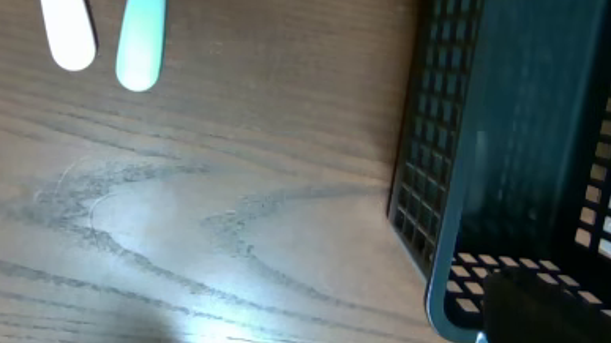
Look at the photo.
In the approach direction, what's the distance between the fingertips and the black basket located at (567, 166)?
17.9 cm.
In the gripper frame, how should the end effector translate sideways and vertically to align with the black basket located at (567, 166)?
Go 18.8 cm to the right and 8.4 cm down.
